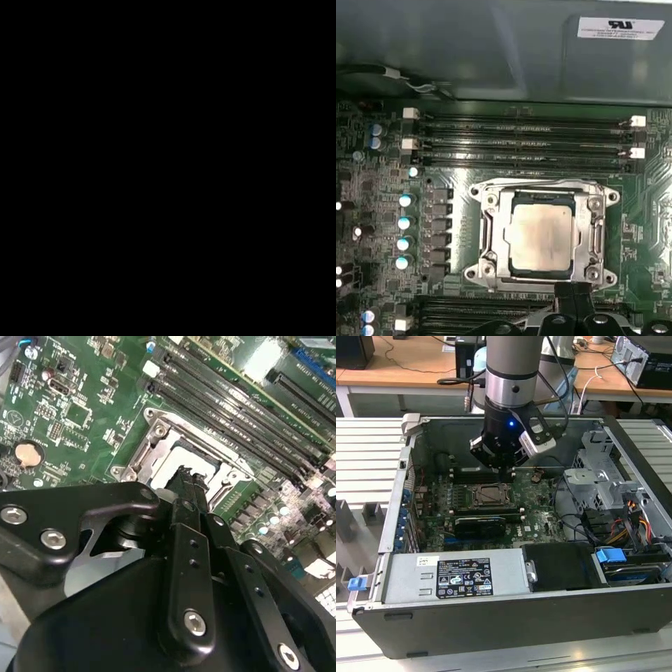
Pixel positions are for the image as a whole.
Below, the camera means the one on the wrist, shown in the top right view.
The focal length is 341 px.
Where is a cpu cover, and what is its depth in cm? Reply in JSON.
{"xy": [502, 236], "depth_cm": 22.3}
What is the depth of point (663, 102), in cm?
22.8
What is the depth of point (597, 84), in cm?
19.6
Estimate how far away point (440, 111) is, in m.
0.232
